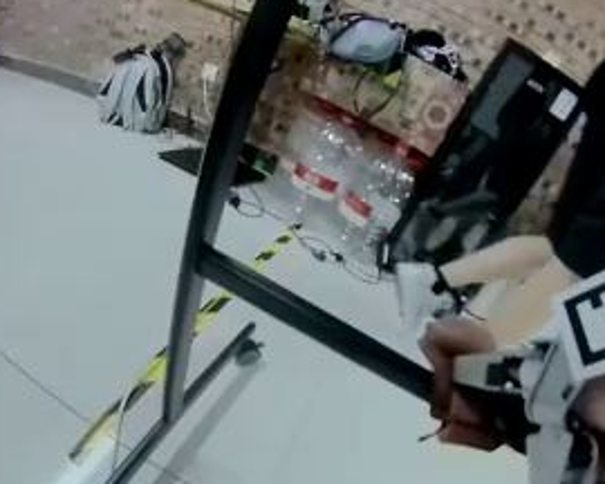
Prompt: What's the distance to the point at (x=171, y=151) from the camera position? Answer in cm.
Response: 163.1

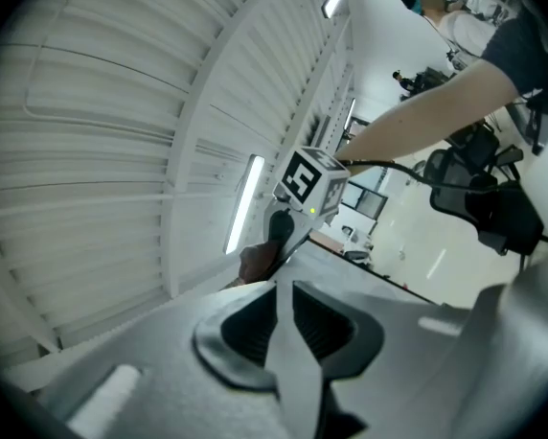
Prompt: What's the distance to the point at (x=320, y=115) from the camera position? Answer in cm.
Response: 263.7

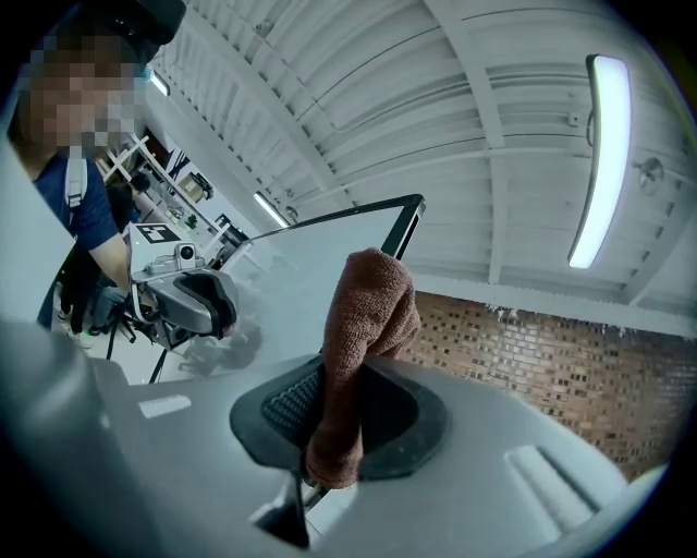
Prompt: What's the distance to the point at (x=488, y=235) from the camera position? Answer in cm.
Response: 116.6

